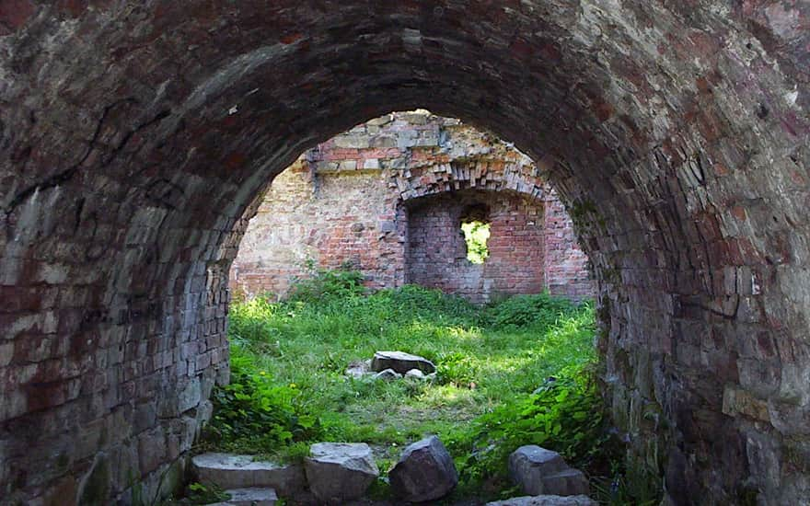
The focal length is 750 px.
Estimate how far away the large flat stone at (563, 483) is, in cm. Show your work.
Edge pixels: (542, 483), (588, 481)
True size ≈ 33.4 cm
Size in the image = √((588 - 542)² + (483 - 481)²) = 46 px
Distance = focal length · true size / size in the image = 750 · 33.4 / 46 = 544.6 cm
